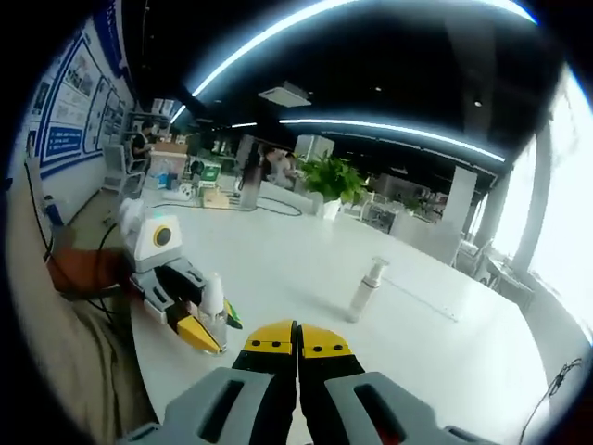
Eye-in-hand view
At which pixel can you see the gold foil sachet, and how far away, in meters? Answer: There isn't a gold foil sachet in this view.
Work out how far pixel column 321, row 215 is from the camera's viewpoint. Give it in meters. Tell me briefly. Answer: Looks like 1.025 meters.
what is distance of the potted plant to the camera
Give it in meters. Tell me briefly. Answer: The depth is 0.908 meters.
